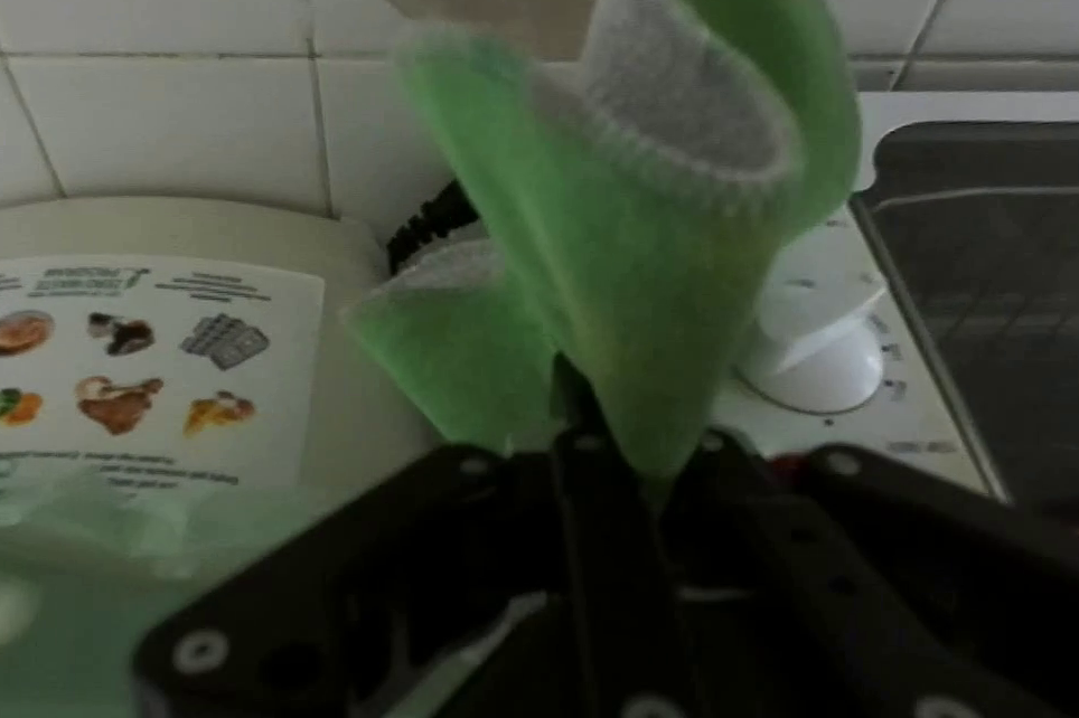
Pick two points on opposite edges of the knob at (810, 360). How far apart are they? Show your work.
Real size ≈ 3.4 cm
Edge pixels: (810, 412), (812, 281)
Size in pixels = √((812 − 810)² + (412 − 281)²) = 131 px
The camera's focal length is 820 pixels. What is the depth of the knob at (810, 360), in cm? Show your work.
Distance = focal length × real size ÷ size in pixels = 820 × 3.4 ÷ 131 = 21.3 cm
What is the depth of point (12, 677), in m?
0.19
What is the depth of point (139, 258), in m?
0.31
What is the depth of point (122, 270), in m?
0.31
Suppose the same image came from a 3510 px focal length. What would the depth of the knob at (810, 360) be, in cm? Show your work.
Distance = focal length × real size ÷ size in pixels = 3510 × 3.4 ÷ 131 = 91.1 cm
